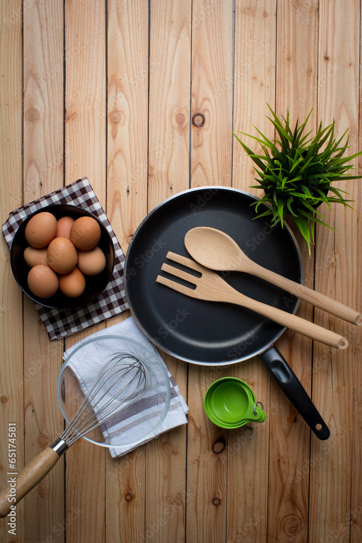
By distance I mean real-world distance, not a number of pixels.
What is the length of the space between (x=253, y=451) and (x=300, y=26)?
2.81 ft

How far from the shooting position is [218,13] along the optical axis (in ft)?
2.17

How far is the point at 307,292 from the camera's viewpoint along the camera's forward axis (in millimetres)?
613

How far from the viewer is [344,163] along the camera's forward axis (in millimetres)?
636

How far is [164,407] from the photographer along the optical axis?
609 mm

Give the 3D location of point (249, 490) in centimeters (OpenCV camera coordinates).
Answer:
(14, 44, 67)

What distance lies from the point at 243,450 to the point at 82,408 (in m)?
0.33

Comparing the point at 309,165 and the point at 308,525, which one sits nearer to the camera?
the point at 309,165

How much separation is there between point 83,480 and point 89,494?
0.10 ft

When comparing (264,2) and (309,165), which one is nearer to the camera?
(309,165)

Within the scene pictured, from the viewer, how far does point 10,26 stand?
65 cm

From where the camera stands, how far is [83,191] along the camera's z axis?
655 mm

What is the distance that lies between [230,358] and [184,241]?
0.25m

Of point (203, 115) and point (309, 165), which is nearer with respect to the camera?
point (309, 165)

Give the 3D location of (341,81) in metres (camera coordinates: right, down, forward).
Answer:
(0.33, -0.39, 0.68)

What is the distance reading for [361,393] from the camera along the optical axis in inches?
26.9

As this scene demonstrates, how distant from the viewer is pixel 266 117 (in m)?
0.61

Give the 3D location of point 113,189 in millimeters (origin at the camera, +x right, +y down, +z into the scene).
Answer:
(-134, -161, 663)

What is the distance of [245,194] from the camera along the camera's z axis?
24.5 inches

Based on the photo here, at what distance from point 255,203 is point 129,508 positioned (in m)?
0.64

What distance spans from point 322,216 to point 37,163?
0.56m
